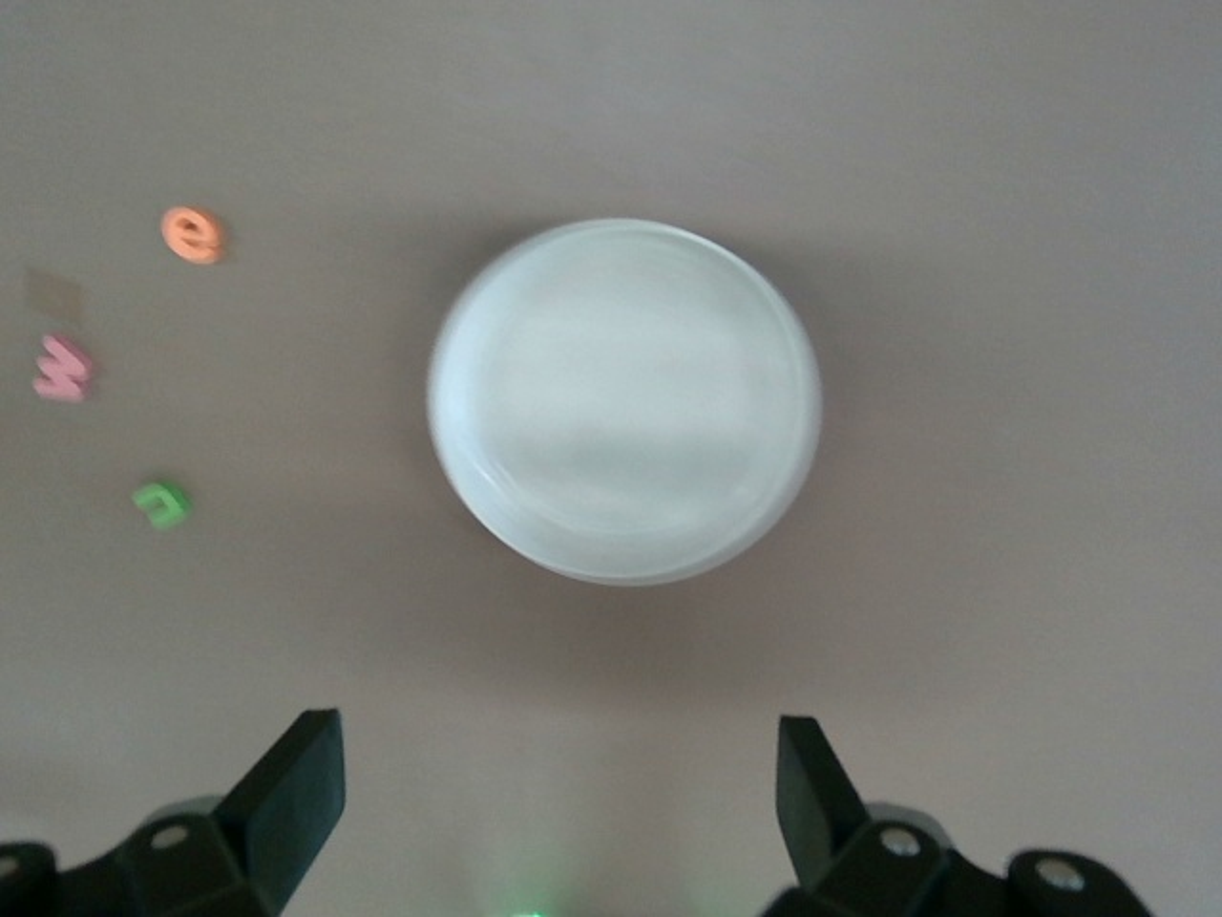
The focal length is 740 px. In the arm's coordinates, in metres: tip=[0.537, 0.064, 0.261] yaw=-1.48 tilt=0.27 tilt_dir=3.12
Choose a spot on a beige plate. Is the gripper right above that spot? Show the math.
Beige plate: pixel (625, 400)
Going straight down, the gripper lands at: (605, 392)
Gap right in the picture ≈ 0.011 m
Gap up in the picture ≈ -0.005 m
Picture right, in the arm's axes = (cos(yaw), sin(yaw)) = (cos(-1.48), sin(-1.48)) = (0.091, -0.996)
Picture up, in the arm's axes = (-sin(yaw), cos(yaw)) = (0.996, 0.091)
Move = gap right × picture right + gap up × picture up = 0.011 × (0.091, -0.996) + (-0.005) × (0.996, 0.091) = (-0.004, -0.011) m
New position = tip + move = (0.537, 0.064) + (-0.004, -0.011) = (0.533, 0.053) m
Length of the move = √((-0.004)² + (-0.011)²) = 0.012 m
Lined up (within 0.02 m)? 0.012 < 0.02, so yes
